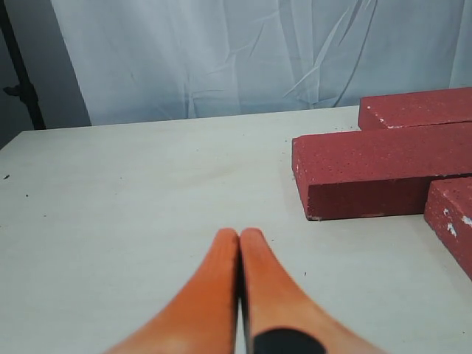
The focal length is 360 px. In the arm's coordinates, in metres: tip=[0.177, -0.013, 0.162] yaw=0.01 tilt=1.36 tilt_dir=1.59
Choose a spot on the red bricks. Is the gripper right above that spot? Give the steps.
Red bricks: at (376, 173)
Spot straight below the gripper: below the picture
Offset right in the picture ≈ 0.147 m
Offset up in the picture ≈ 0.244 m
Picture right, in the arm's axes = (cos(yaw), sin(yaw)) = (cos(0.01), sin(0.01)) = (1.000, 0.010)
Picture up, in the arm's axes = (-sin(yaw), cos(yaw)) = (-0.010, 1.000)
Move = offset right × picture right + offset up × picture up = 0.147 × (1.000, 0.010) + 0.244 × (-0.010, 1.000) = (0.145, 0.245) m
New position = tip + move = (0.177, -0.013) + (0.145, 0.245) = (0.322, 0.232) m
Length of the move = √(0.145² + 0.245²) = 0.285 m
Lined up (within 0.02 m)? 0.285 ≥ 0.02, so no
